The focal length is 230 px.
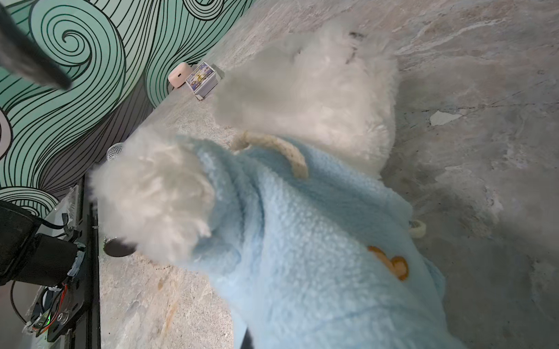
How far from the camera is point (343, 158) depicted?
0.125 meters

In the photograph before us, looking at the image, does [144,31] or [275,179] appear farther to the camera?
[144,31]

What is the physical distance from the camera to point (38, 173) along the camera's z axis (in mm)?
534

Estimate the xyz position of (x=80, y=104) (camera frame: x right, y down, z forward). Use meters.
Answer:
(-0.461, -0.151, 0.529)

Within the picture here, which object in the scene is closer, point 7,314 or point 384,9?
point 384,9

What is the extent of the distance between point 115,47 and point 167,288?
536 millimetres

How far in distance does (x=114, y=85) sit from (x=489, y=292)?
71.2 centimetres

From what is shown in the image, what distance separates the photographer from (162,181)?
5.7 centimetres

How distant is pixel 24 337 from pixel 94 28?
1.796 feet

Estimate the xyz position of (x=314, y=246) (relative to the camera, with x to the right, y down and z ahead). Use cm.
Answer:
(1.0, 1.8, 6.2)

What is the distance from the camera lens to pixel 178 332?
216mm

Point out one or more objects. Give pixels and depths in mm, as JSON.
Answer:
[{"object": "light blue fleece garment", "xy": [326, 265], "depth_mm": 59}]

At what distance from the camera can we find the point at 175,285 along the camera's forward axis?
0.249 m

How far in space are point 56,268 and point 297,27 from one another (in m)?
0.519

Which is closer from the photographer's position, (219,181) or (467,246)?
(219,181)

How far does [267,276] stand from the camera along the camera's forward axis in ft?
0.201

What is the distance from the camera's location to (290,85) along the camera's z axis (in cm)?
13.0

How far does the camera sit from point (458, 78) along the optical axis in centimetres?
21.3
